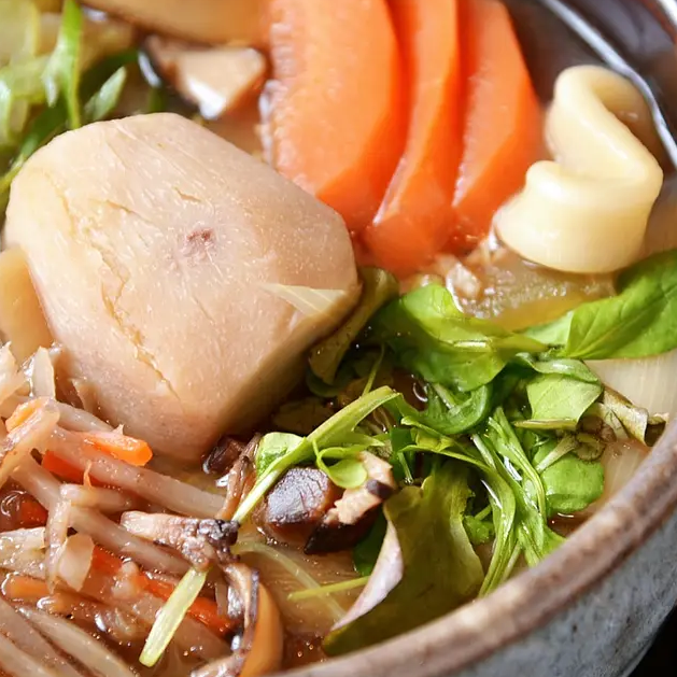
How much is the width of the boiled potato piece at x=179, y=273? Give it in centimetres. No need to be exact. 4 centimeters
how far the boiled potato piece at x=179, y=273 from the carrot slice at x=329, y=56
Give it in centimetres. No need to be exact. 5 centimeters
